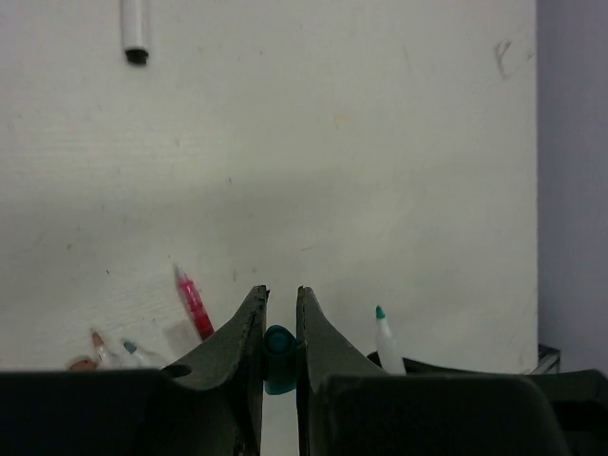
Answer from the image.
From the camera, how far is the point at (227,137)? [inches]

It's roughly 9.8 in from the lens.

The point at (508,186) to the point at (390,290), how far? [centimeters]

My estimate is 24.0 cm.

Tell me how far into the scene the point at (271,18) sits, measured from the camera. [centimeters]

The camera is 26.0 cm from the point at (271,18).

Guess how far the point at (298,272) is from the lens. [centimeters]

It's 29.0 cm away.

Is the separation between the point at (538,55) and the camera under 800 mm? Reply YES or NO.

YES

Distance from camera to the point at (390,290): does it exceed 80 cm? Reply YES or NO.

NO

